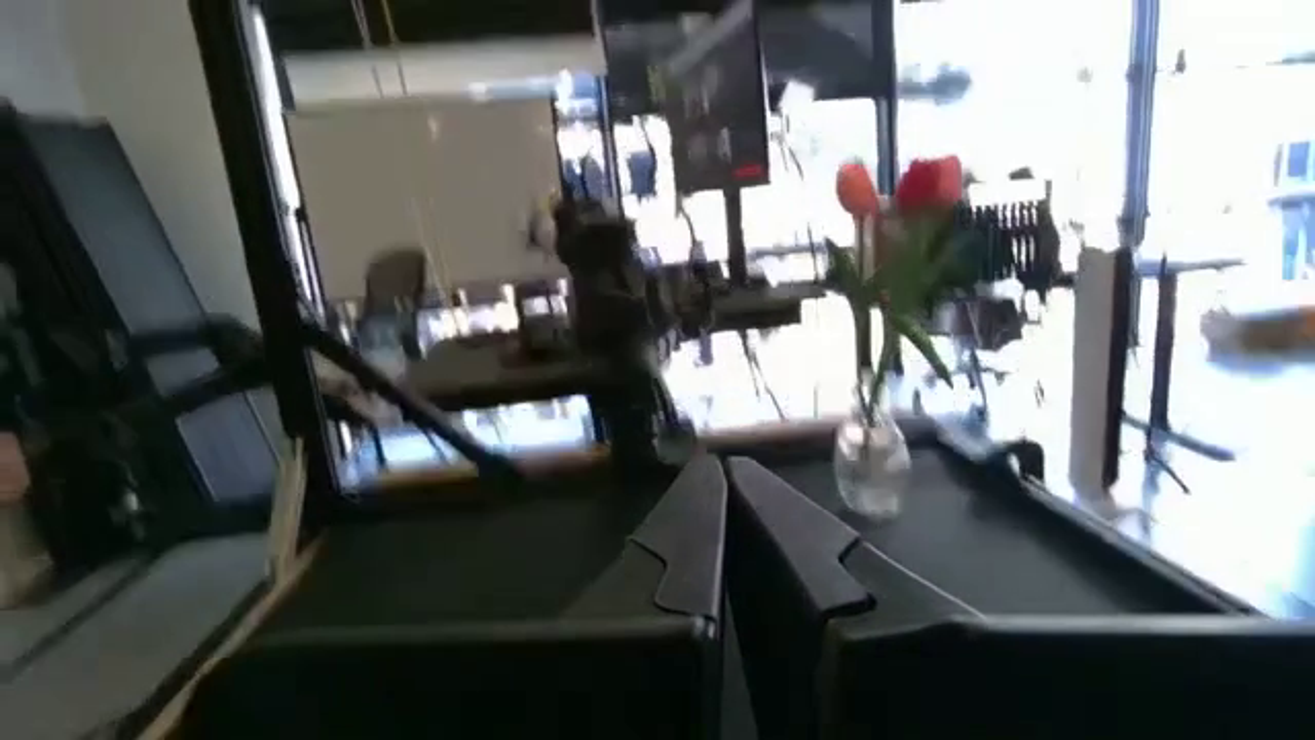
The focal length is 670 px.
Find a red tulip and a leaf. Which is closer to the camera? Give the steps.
Red tulip: pixel (855, 192), depth ~ 56.2 cm
Leaf: pixel (911, 329), depth ~ 64.2 cm
Depths: 56.2 < 64.2
Answer: red tulip
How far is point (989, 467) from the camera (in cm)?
71.5
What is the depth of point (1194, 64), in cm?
379.7
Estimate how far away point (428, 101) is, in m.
2.957
